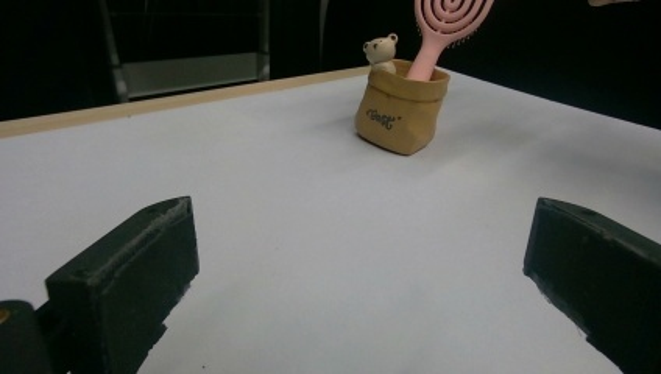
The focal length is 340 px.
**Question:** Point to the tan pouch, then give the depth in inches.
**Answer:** (401,109), 12.6 inches

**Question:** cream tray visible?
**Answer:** No.

